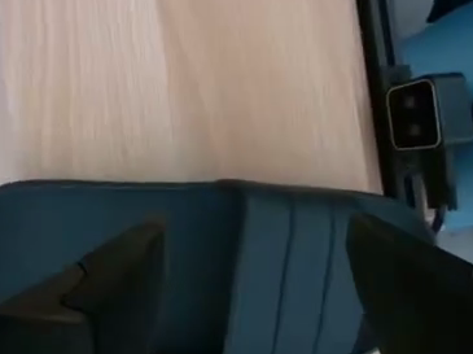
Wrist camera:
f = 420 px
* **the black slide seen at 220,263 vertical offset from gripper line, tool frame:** 5.5 cm down.
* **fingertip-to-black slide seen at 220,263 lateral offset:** 0.6 cm left.
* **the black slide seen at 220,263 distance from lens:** 19.0 cm.
